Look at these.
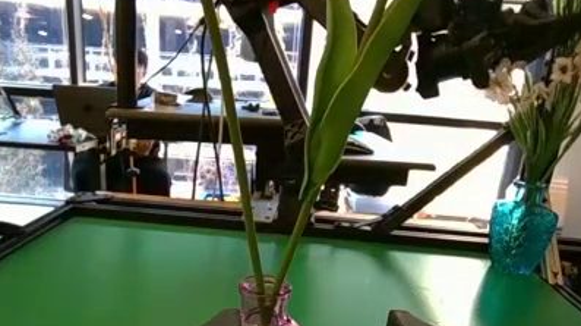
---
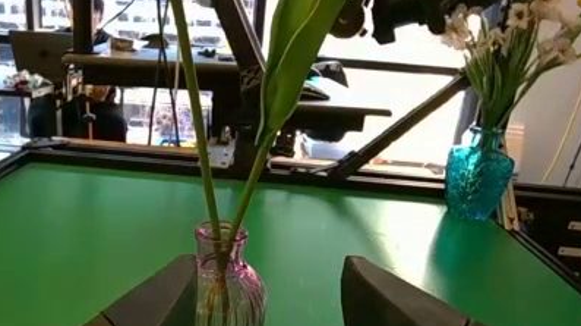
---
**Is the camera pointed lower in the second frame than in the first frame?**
yes

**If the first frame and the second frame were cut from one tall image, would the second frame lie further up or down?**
down

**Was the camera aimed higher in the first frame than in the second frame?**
yes

